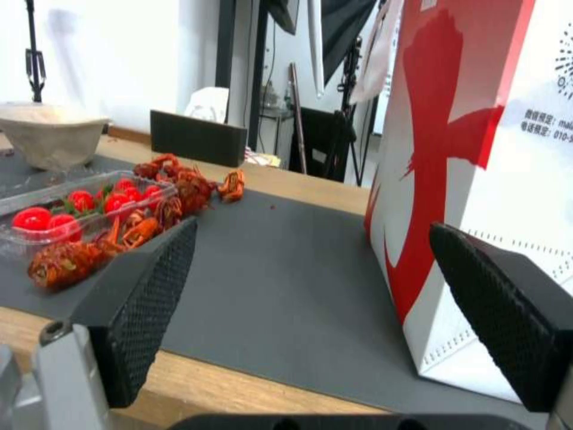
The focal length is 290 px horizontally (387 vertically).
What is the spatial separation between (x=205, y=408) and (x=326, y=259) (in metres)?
0.229

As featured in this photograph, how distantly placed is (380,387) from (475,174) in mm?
131

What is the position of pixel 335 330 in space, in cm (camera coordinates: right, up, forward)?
(4.4, -7.7, 26.1)

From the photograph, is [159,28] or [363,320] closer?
[363,320]

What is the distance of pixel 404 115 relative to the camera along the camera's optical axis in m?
0.299

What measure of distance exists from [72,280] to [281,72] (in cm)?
272.4

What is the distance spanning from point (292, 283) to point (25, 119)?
537 millimetres

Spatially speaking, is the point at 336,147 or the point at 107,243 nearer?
the point at 107,243

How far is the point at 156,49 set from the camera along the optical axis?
75.9 cm

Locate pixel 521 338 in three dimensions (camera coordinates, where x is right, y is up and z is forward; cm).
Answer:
(6.3, -2.5, 7.8)

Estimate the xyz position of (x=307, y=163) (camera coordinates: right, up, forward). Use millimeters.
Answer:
(196, 391, 2834)

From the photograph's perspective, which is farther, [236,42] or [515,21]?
[236,42]

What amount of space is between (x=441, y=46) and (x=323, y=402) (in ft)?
0.752

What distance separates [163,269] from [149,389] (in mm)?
127

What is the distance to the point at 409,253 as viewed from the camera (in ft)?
0.869

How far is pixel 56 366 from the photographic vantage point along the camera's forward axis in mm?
61

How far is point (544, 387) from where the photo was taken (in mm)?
72

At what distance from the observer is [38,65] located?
27.59 inches

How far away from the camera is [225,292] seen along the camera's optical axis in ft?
0.932

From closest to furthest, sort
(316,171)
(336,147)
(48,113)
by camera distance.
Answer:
(48,113) → (336,147) → (316,171)

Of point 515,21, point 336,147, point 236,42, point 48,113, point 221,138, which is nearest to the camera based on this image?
point 515,21

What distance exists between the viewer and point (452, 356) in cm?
21.7

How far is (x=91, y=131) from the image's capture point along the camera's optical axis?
0.503 m
